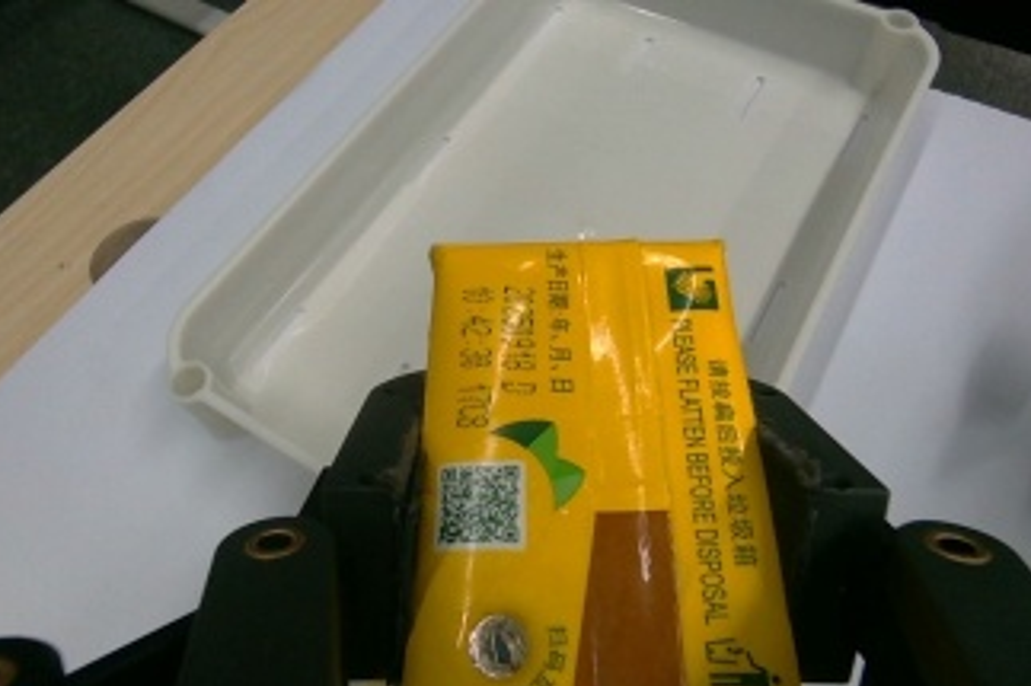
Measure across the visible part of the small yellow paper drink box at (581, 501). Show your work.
Actual span: about 4.1 cm
Edges: (423, 503), (765, 500)
Apparent span = sqrt((765 - 423)^2 + (503 - 500)^2) = 342 px
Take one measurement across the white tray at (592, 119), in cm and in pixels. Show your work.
Actual span: about 31.2 cm
Edges: (231, 260), (909, 156)
Apparent span = sqrt((909 - 231)^2 + (260 - 156)^2) = 686 px
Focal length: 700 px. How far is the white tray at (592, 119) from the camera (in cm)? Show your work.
Distance from the camera = focal length * actual span / apparent span = 700 * 31.2 / 686 = 31.8 cm
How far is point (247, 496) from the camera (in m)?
0.27
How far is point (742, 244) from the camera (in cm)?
31.0
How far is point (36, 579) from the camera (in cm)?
25.4
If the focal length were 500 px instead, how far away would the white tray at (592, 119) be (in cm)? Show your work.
Distance from the camera = focal length * actual span / apparent span = 500 * 31.2 / 686 = 22.7 cm
